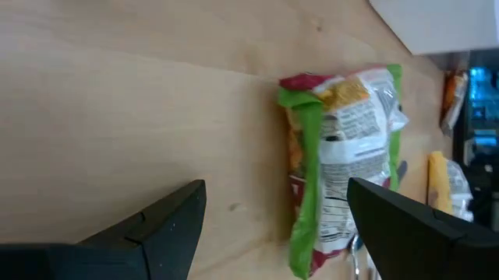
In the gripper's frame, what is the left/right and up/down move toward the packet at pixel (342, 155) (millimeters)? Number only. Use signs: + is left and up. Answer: [-34, 7]
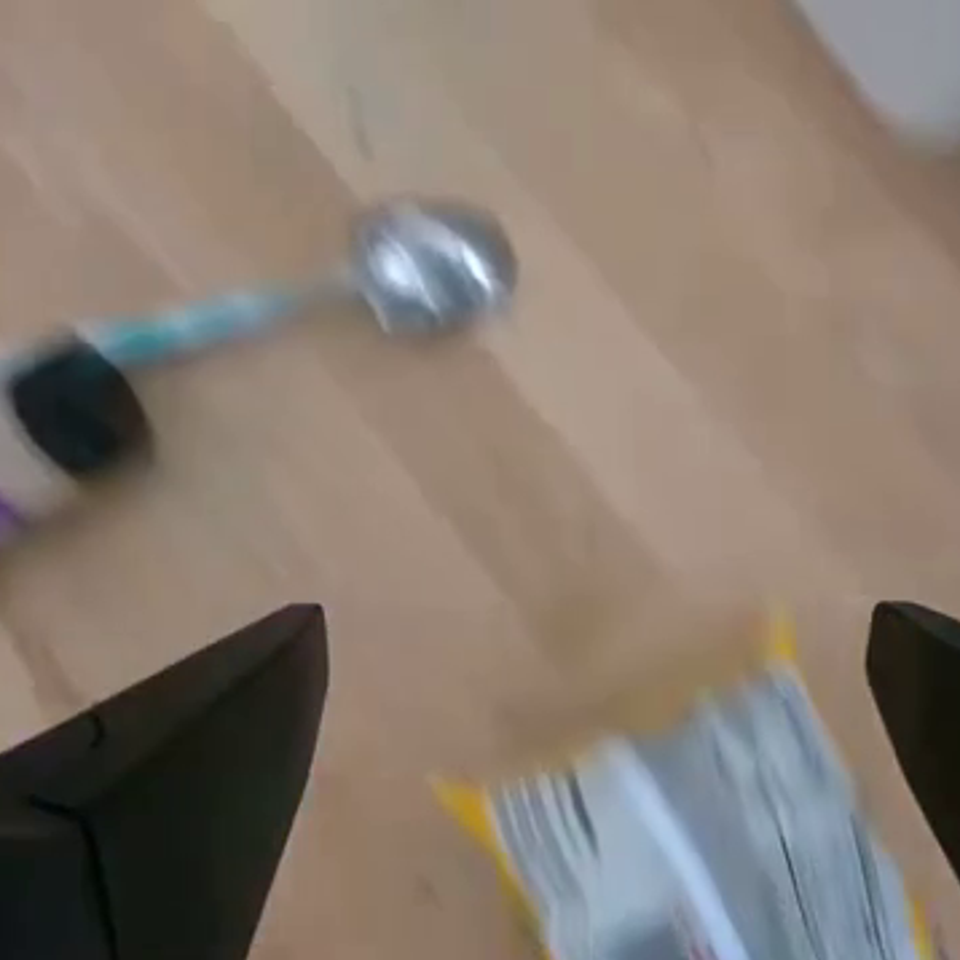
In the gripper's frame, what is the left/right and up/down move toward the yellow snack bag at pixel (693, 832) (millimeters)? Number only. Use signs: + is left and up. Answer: [-38, -113]
